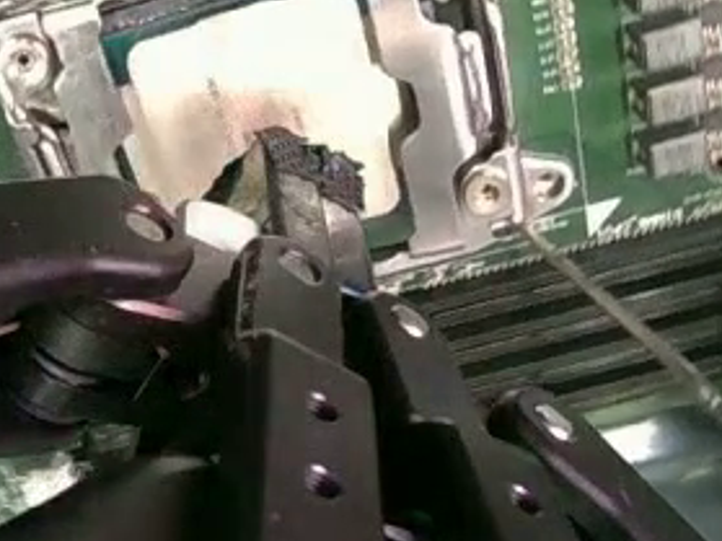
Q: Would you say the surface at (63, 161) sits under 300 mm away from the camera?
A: Yes.
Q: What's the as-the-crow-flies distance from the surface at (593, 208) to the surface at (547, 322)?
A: Roughly 25 mm in a straight line.
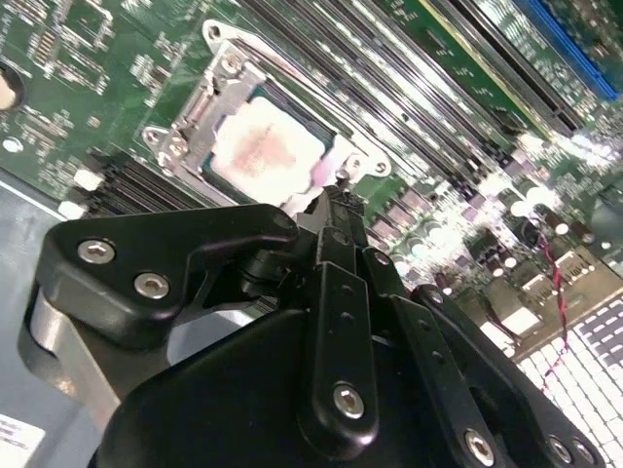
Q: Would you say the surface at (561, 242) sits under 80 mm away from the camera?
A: No.
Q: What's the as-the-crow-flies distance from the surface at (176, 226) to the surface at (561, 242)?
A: Roughly 196 mm in a straight line.
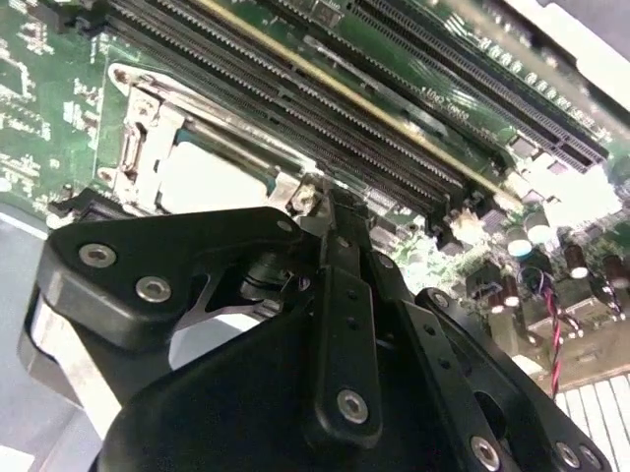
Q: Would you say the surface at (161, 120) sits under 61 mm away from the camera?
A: No.
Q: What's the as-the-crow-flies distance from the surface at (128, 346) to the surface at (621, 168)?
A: Roughly 152 mm in a straight line.
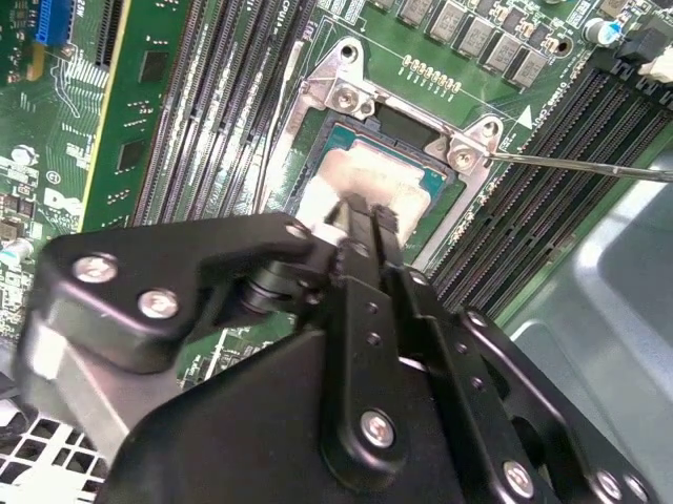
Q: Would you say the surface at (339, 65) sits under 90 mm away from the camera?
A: No.
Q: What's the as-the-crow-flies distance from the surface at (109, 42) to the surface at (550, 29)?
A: Roughly 137 mm in a straight line.
